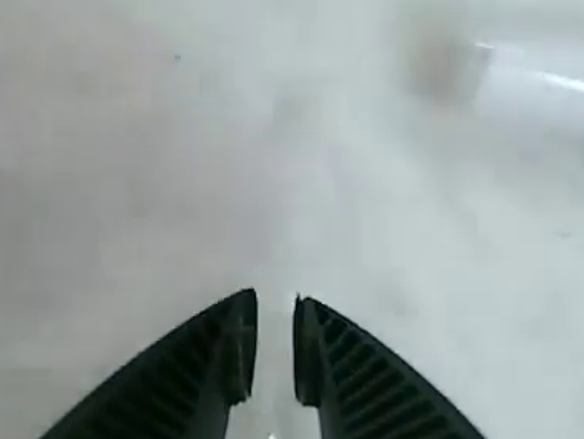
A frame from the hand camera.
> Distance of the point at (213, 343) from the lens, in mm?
120 millimetres
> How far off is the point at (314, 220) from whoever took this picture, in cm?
13.8 centimetres
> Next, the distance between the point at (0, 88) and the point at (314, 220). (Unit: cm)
6.5 centimetres
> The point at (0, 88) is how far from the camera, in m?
0.135 metres
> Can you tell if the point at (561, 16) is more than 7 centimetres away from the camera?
Yes
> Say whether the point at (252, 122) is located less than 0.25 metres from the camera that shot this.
Yes
